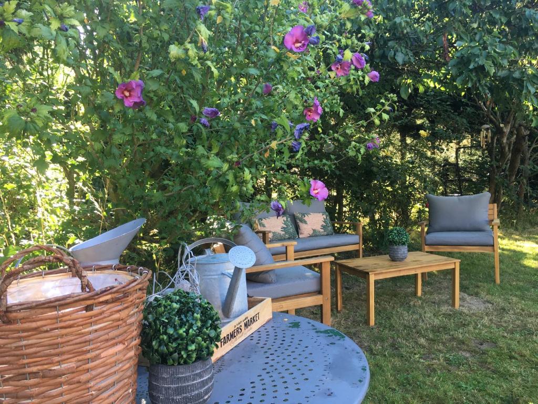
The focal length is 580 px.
Measure how far the galvanized watering can at (223, 276) and the surface at (105, 2) are from each other. (in meters)
=> Approx. 1.11 meters.
How far back from the lens is the galvanized watering can at (223, 276)? (in meters)
=> Approx. 2.21 meters.
Depth estimate for the surface at (105, 2), please. (in meters)
=> Approx. 2.15 meters.
How far is the surface at (188, 330) to the surface at (90, 326)? (in meters)
=> Approx. 0.30 meters.
Out of the surface at (264, 1) and the surface at (90, 326), which is closer in?
=> The surface at (90, 326).
